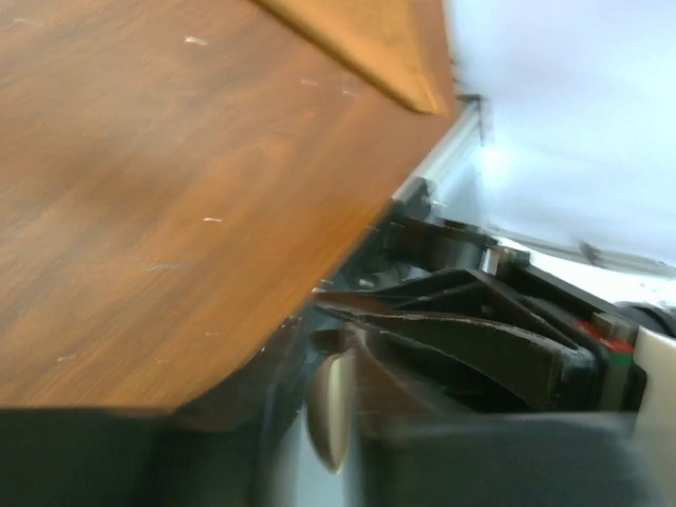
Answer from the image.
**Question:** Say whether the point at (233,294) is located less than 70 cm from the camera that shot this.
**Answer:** yes

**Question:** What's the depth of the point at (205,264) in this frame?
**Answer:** approximately 37.0 cm

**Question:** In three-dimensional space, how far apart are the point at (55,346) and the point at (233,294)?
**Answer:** approximately 15.2 cm

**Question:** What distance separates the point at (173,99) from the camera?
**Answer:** approximately 31.0 cm

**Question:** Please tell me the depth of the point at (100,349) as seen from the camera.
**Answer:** approximately 31.7 cm

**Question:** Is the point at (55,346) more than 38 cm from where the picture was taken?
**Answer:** no

